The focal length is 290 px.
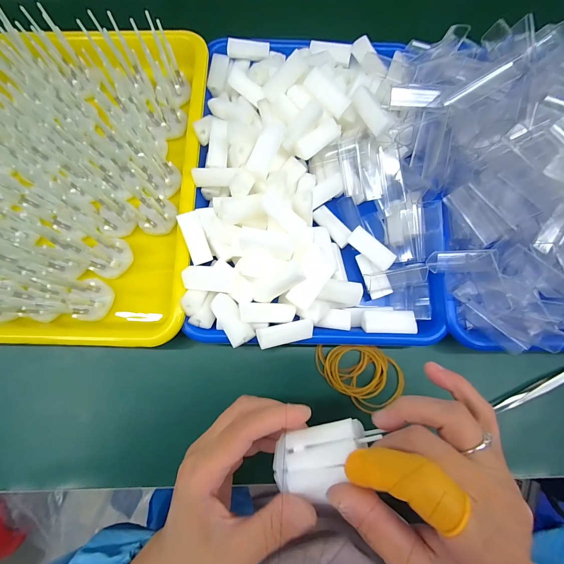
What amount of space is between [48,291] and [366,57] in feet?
1.292

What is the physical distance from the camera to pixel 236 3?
135.1 cm

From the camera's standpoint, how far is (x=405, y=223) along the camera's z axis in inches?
11.25

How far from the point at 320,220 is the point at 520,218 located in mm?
175

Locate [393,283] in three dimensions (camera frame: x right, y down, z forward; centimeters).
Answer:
(10.8, 0.1, 27.7)

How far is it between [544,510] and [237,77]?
82.1cm

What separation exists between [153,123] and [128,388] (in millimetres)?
269

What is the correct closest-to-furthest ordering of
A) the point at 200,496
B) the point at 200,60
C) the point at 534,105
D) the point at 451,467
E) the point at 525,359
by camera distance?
the point at 451,467
the point at 200,496
the point at 534,105
the point at 525,359
the point at 200,60

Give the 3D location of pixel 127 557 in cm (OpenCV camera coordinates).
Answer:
(-11.0, 19.6, 20.4)

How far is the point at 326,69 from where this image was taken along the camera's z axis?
0.929 feet

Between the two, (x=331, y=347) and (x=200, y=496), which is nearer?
(x=200, y=496)

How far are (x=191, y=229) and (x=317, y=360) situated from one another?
16.8 cm

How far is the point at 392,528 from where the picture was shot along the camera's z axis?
0.142m

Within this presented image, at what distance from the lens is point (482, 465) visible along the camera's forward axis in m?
0.142

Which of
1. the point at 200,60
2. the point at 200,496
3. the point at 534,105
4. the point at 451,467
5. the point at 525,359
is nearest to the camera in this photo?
the point at 451,467

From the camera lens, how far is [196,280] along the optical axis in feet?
0.809

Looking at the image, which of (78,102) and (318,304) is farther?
(78,102)

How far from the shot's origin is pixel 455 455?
0.473 feet

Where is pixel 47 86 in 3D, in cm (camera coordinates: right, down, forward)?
(-23.5, -19.6, 28.7)

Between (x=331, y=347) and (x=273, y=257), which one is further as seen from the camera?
(x=331, y=347)

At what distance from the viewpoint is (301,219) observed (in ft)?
0.820

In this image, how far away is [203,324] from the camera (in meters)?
0.247

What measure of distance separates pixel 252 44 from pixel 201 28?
1.279 m
